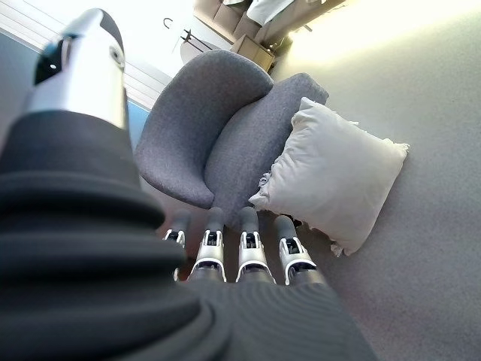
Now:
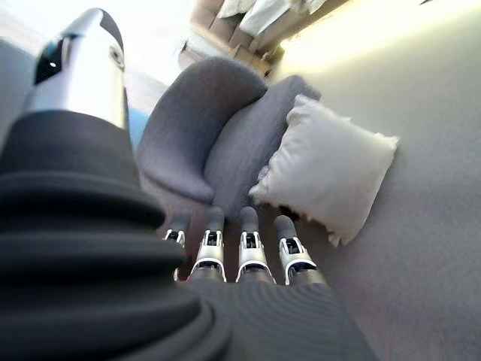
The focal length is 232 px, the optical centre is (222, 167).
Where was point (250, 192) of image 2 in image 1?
[251, 199]
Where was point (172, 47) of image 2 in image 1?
[174, 36]
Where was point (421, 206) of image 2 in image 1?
[430, 221]
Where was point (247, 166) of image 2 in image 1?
[248, 171]
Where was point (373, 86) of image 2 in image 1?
[384, 86]
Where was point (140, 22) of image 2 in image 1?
[142, 10]
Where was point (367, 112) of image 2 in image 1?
[377, 114]
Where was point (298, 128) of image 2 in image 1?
[303, 134]
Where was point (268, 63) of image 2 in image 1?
[274, 54]
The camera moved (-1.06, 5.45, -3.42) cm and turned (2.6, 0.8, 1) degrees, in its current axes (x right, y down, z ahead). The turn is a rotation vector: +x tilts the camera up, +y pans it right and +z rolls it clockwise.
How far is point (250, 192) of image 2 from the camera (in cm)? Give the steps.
Match in image 1: (251, 199)
Lens distortion: small
With the camera's turn undone = (251, 199) rotated by (-2.6, -0.8, -1) degrees = (249, 209)
Parallax in y = 209 - 192 = 17 px
Pixels from centre = 209 - 167 = 42 px
Depth = (focal length * move down - pixels from centre * move ahead) / parallax = (232 * 5.45 - 42 * (-3.42)) / 17 = (1264.4 - (-143.64)) / 17 = 1408.04 / 17 = 82.8 cm
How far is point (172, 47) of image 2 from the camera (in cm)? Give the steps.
Match in image 1: (174, 36)
Lens distortion: small
With the camera's turn undone = (174, 36) rotated by (-2.6, -0.8, -1) degrees = (170, 50)
Parallax in y = 50 - 47 = 3 px, too small to triangulate
Depth ~ 225.0 cm
